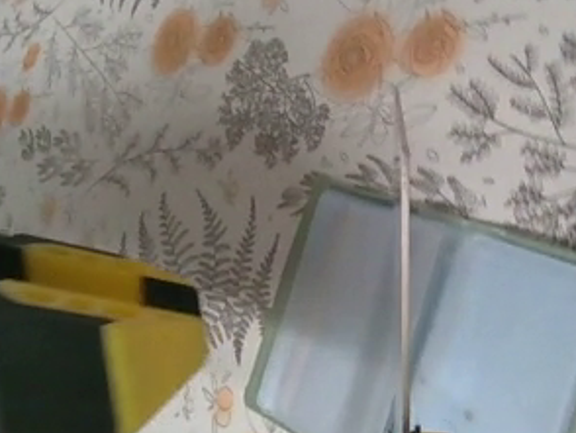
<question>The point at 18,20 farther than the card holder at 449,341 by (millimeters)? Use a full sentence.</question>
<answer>The camera's distance to the point at 18,20 is greater than its distance to the card holder at 449,341 by 342 mm.</answer>
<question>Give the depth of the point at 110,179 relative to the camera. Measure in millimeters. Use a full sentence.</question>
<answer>The scene depth at the point at 110,179 is 465 mm.</answer>
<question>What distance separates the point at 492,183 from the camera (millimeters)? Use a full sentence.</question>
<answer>The camera sees the point at 492,183 at a depth of 278 mm.</answer>
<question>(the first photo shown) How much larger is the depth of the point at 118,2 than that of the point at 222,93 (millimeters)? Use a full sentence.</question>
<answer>The offset in depth of the point at 118,2 relative to the point at 222,93 is 100 mm.</answer>
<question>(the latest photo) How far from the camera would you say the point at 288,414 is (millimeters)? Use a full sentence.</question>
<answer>The point at 288,414 has a depth from the camera of 313 mm.</answer>
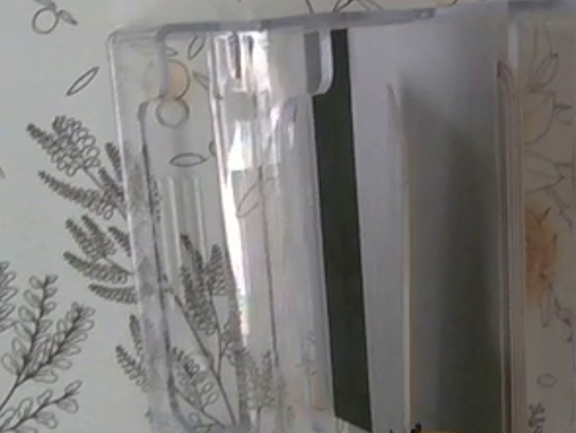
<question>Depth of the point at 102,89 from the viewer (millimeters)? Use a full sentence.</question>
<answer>Relative to the camera, the point at 102,89 sits at a depth of 175 mm.</answer>
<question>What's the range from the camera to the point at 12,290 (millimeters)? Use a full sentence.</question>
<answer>The camera is separated from the point at 12,290 by 178 mm.</answer>
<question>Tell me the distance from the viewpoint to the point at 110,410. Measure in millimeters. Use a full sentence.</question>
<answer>The point at 110,410 appears at a camera distance of 189 mm.</answer>
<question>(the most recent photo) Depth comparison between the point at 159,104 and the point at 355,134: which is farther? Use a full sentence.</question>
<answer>Checking the point at 159,104 against the point at 355,134, the farther from the camera turns out to be the point at 159,104.</answer>
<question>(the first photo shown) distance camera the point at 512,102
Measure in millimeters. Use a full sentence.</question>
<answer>The estimated depth of the point at 512,102 from the camera is 279 mm.</answer>
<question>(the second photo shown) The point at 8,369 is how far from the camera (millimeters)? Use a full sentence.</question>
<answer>By my estimate, the point at 8,369 is 180 mm from the camera.</answer>
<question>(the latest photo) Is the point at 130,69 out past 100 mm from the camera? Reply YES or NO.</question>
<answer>YES.</answer>
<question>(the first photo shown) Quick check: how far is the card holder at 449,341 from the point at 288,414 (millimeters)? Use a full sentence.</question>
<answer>The card holder at 449,341 and the point at 288,414 sit about 79 mm from each other.</answer>
